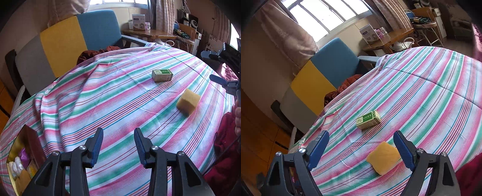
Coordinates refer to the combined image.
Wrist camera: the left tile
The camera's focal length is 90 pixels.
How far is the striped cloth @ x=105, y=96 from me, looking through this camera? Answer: 265 millimetres
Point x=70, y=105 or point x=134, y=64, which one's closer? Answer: Point x=70, y=105
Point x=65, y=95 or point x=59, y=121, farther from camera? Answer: Point x=65, y=95
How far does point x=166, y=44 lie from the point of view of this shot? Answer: 834 millimetres
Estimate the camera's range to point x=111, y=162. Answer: 157 millimetres
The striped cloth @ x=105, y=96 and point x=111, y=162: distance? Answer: 176 millimetres
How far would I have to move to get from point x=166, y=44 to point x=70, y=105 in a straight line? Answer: 1188 millimetres
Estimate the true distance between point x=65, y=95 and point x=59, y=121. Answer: 105 millimetres
